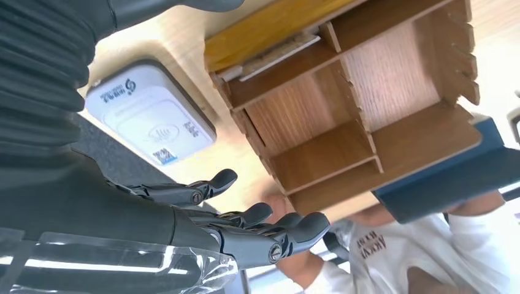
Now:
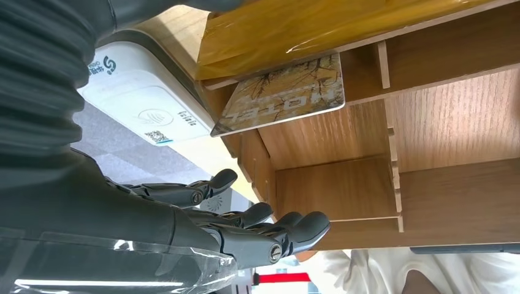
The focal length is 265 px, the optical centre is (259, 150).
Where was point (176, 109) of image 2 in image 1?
[182, 121]
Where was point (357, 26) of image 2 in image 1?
[312, 15]
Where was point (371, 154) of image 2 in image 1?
[342, 122]
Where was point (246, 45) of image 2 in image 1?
[241, 45]
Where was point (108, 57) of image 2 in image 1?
[129, 79]
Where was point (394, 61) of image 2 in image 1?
[339, 38]
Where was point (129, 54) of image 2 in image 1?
[147, 74]
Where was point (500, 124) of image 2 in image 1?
[418, 78]
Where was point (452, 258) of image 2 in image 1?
[438, 243]
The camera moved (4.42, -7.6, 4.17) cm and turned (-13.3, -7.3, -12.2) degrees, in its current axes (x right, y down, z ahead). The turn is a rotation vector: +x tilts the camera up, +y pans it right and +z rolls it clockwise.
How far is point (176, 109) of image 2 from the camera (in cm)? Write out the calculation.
In image 1: (182, 121)
Lens distortion: small
Without the rotation = (182, 121) rotated by (13.3, 7.3, 12.2) degrees = (229, 45)
Parallax in y = 45 - 109 = -64 px
Pixels from centre = 45 - 150 = -105 px
Depth = (focal length * move down - pixels from centre * move ahead) / parallax = (265 * (-7.6) - (-105) * 4.17) / (-64) = (-2014 - (-437.85)) / (-64) = -1576.15 / (-64) = 24.6 cm
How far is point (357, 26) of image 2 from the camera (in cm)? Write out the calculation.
In image 1: (312, 15)
Lens distortion: small
Without the rotation = (312, 15) rotated by (13.3, 7.3, 12.2) degrees = (402, -61)
Parallax in y = -61 - 26 = -87 px
Pixels from centre = -61 - 150 = -211 px
Depth = (focal length * move down - pixels from centre * move ahead) / parallax = (265 * (-7.6) - (-211) * 4.17) / (-87) = (-2014 - (-879.87)) / (-87) = -1134.13 / (-87) = 13.0 cm
